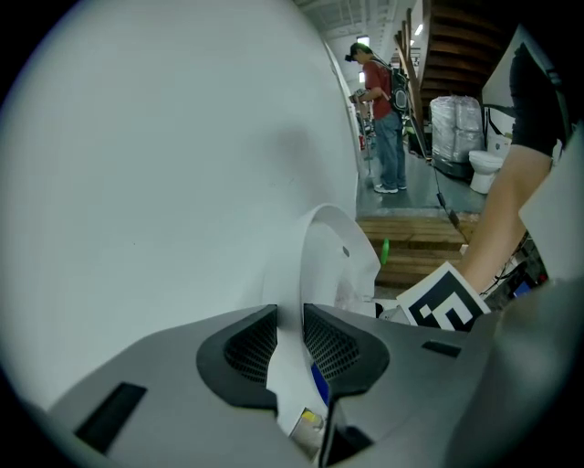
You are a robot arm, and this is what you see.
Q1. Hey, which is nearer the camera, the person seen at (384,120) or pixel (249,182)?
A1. pixel (249,182)

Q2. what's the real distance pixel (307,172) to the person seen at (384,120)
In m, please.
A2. 1.390

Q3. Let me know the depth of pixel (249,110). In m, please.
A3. 0.174

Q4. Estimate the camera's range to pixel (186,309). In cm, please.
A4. 11.6

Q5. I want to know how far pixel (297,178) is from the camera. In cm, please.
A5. 30.8

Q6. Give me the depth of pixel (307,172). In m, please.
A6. 0.359

